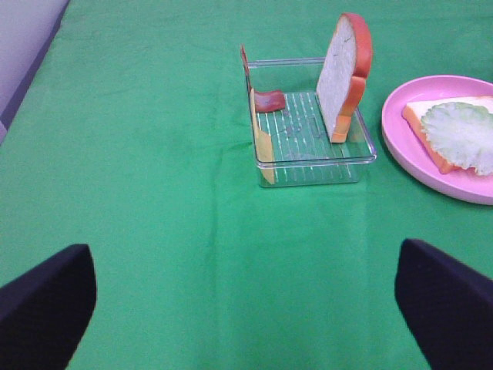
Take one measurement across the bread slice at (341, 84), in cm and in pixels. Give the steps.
Actual span ≈ 13.7 cm
Edge pixels: (327, 129), (362, 18)
Apparent span = √((362 − 327)² + (129 − 18)²) = 116 px
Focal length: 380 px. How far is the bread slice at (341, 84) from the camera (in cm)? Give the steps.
Distance from the camera = focal length × actual span ÷ apparent span = 380 × 13.7 ÷ 116 = 44.9 cm
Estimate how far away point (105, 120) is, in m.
0.52
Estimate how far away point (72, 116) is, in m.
0.52
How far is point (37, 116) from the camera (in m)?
0.52
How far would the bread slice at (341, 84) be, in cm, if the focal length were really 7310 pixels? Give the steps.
Distance from the camera = focal length × actual span ÷ apparent span = 7310 × 13.7 ÷ 116 = 863.3 cm
